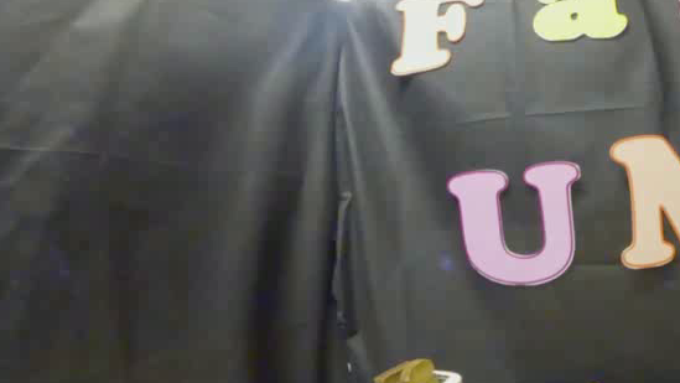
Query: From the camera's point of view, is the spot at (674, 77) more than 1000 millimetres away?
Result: no
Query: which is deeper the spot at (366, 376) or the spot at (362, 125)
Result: the spot at (362, 125)
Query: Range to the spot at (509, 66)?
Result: 874 millimetres
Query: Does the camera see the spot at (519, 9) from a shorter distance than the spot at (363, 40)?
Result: yes
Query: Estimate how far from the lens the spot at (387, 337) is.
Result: 904 millimetres
